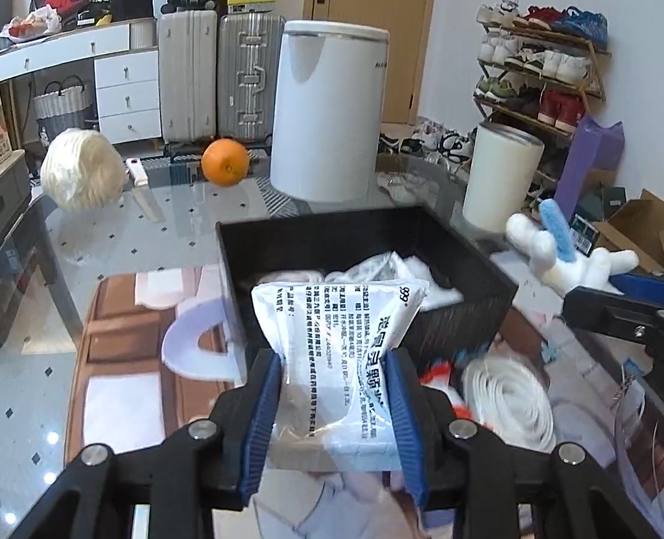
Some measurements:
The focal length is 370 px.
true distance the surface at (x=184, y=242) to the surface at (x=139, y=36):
1.69m
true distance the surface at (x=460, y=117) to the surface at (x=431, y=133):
0.30m
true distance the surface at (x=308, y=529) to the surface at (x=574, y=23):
1.73m
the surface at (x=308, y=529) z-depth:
0.16m
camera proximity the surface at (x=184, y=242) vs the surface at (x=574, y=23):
the surface at (x=184, y=242)
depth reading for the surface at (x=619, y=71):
1.06m
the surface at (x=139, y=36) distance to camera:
1.37m
